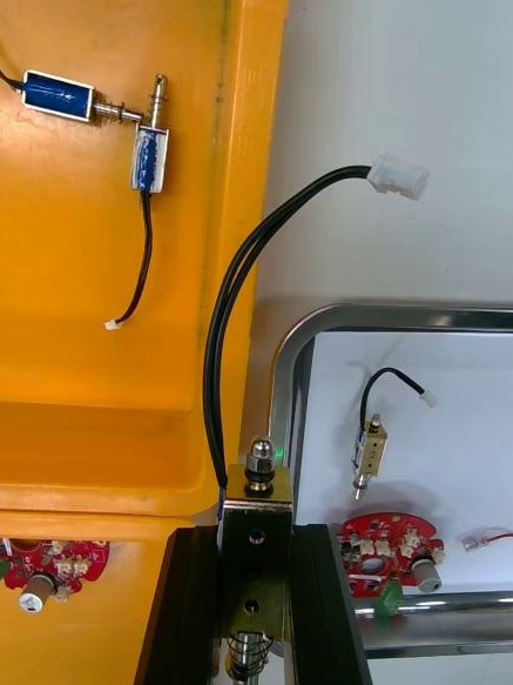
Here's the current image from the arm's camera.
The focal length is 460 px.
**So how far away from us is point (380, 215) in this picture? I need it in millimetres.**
249 millimetres

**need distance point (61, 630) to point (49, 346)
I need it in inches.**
8.5 inches

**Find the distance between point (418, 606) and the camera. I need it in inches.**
13.8 inches

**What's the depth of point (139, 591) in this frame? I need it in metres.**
0.324 metres

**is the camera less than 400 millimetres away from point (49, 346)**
yes

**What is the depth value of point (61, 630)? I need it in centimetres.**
33.2 centimetres

